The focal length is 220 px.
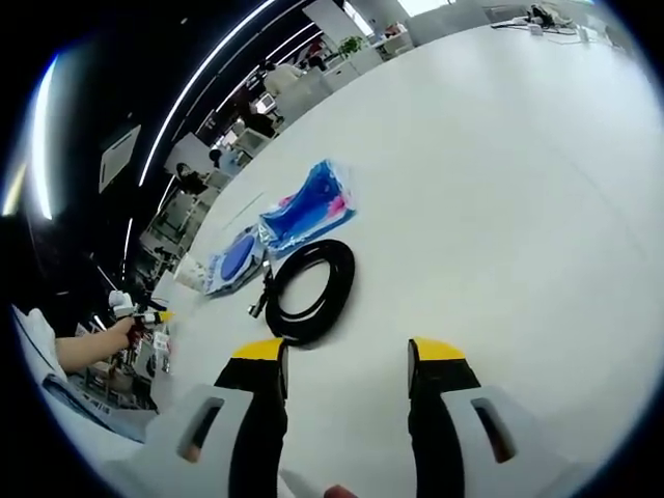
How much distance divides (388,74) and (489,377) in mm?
736

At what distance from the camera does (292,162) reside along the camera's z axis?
1.613 ft

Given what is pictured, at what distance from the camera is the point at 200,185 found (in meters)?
3.00

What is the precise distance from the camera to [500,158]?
146mm

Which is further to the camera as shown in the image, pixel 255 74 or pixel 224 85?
pixel 224 85

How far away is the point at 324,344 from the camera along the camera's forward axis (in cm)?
16.0

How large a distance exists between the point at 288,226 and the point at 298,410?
0.22 m

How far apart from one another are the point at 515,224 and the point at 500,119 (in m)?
0.14

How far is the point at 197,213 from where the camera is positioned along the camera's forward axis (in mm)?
3848

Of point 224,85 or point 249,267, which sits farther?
point 224,85

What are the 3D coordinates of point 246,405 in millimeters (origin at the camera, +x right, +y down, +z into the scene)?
(-32, 53, 52)

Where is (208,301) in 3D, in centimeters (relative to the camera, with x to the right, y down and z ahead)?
(-27.7, 12.0, 37.7)

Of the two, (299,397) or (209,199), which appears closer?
(299,397)

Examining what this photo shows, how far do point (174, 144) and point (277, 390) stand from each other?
20.882 ft

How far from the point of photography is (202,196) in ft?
10.45

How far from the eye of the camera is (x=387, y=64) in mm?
629

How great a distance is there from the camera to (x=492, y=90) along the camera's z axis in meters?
0.20

